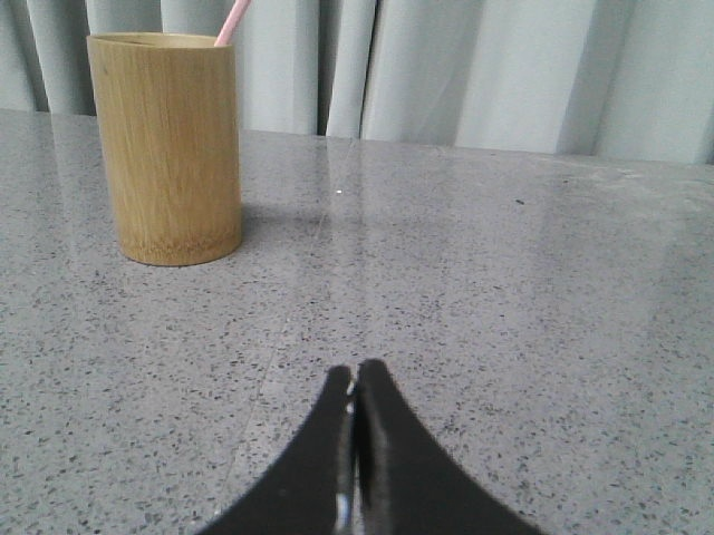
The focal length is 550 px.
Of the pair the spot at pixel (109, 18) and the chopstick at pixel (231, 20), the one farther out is the spot at pixel (109, 18).
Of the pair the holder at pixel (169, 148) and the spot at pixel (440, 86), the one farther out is the spot at pixel (440, 86).
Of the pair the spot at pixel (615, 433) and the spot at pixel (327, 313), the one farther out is the spot at pixel (327, 313).
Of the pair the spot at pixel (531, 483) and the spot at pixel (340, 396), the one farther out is the spot at pixel (531, 483).
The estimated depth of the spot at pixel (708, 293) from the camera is 13.9 inches.
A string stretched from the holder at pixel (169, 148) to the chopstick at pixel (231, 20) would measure 3.2 inches.
